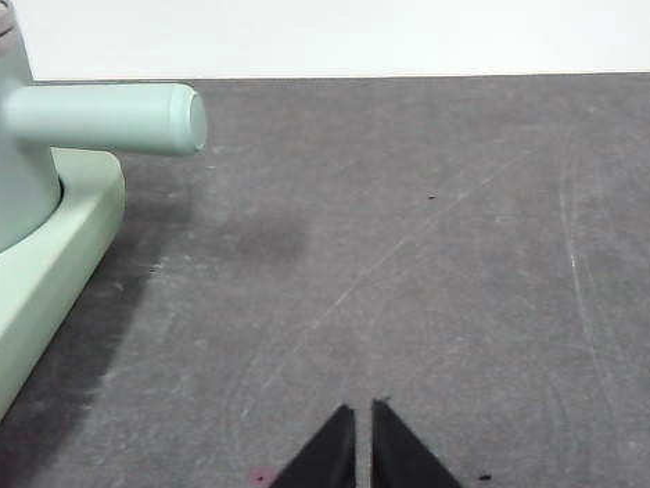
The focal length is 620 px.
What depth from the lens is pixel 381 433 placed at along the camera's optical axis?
0.342 feet

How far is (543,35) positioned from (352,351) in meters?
0.49

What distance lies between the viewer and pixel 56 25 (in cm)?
68.0

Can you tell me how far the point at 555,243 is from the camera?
384mm

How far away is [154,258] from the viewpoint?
0.39 meters

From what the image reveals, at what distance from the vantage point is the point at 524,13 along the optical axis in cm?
64.5

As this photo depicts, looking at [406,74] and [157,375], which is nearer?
[157,375]

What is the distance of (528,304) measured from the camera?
33.3 centimetres

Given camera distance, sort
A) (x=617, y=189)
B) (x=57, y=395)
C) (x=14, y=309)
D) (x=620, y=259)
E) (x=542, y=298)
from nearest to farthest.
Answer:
(x=14, y=309) → (x=57, y=395) → (x=542, y=298) → (x=620, y=259) → (x=617, y=189)

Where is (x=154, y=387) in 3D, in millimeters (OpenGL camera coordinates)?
(-78, -66, -291)

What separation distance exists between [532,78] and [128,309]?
1.673 ft

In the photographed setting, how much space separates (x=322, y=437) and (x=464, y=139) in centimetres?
46.2

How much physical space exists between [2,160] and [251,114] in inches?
13.05

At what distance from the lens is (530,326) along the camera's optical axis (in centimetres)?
31.7

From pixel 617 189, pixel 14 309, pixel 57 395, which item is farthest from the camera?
pixel 617 189

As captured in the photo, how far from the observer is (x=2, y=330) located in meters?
0.25

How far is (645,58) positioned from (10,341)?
66.1 cm

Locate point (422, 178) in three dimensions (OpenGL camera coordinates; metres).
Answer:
(0.073, 0.050, -0.471)

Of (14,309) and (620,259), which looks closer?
(14,309)

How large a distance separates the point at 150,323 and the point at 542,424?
201 millimetres

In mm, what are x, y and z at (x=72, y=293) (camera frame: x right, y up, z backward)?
(-120, -24, -306)

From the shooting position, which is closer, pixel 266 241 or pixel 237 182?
pixel 266 241

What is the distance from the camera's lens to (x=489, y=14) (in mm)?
647
